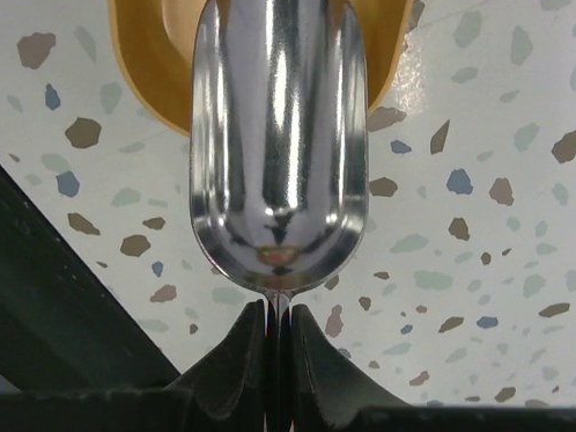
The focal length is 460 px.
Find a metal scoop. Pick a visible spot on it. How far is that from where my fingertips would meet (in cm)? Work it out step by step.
Where the fingertips would meet: at (279, 308), depth: about 14.9 cm
Metal scoop: at (278, 132), depth: about 13.2 cm
Forward = object depth - fingertip depth = 13.2 - 14.9 = -1.7 cm
Right of the fingertips: about 0.0 cm
Down from the fingertips: about -5.3 cm
Total distance = sqrt(forward^2 + right^2 + down^2) = sqrt((-1.7)^2 + 0.0^2 + (-5.3)^2) = 5.6 cm
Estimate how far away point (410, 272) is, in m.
0.287
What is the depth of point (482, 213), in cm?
26.1
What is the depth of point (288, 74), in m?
0.128
